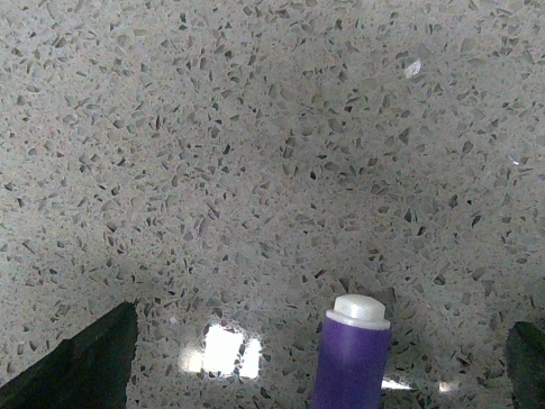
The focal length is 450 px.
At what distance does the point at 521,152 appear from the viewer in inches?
4.54

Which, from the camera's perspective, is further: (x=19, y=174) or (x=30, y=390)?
(x=19, y=174)

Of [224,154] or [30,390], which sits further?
[224,154]

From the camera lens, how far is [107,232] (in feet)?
0.390

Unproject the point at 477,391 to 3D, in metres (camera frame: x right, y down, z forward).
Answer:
(0.051, 0.046, 0.107)

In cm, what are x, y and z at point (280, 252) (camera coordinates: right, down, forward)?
(0.2, 1.2, 11.6)

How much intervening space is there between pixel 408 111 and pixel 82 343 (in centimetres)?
9.4

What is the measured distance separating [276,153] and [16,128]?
72mm

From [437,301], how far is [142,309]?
7.6 centimetres

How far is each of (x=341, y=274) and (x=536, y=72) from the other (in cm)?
7.4

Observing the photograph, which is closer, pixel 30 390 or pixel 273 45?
pixel 30 390

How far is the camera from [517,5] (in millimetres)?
121

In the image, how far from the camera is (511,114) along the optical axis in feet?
0.383

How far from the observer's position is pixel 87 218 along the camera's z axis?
12.0cm

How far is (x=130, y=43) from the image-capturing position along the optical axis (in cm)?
12.6

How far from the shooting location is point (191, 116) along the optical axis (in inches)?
4.81

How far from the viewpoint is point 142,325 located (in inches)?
4.53

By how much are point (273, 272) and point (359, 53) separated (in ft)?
0.206

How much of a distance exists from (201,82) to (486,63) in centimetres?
7.6

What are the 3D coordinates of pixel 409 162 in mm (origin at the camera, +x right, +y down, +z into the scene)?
(36, -11, 117)

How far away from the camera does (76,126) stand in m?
0.124
